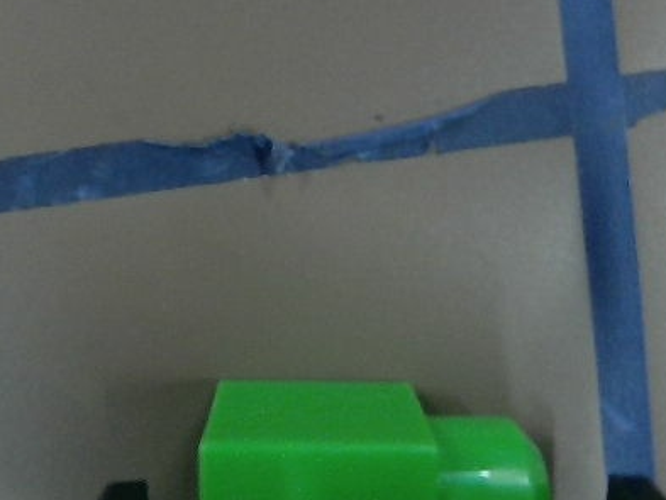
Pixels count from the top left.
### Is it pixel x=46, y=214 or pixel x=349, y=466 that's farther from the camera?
pixel x=46, y=214

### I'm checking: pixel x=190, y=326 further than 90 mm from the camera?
yep

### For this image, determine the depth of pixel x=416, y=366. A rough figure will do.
156 mm

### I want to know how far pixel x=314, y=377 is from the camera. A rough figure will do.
156 mm

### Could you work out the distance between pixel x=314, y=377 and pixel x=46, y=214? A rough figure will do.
60 mm

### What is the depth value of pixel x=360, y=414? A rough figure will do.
139 mm

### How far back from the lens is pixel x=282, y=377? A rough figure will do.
156 mm

